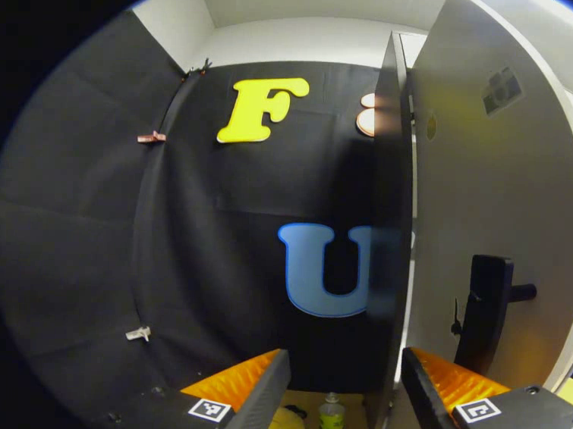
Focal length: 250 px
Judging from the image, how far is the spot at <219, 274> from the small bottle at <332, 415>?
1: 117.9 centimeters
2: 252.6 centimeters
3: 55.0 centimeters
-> 3
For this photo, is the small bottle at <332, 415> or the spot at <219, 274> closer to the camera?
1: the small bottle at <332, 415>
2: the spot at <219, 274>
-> 1
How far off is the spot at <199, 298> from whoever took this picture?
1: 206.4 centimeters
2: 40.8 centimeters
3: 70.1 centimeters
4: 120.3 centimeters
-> 3
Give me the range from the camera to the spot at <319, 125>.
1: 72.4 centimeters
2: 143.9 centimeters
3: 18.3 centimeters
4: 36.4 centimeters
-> 1
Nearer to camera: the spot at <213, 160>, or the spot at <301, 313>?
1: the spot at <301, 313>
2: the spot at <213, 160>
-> 1
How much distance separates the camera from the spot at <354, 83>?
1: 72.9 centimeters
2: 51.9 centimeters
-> 1
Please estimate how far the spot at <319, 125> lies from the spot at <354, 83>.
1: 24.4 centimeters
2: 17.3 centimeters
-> 1
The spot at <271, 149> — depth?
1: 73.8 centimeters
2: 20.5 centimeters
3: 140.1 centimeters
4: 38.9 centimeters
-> 1
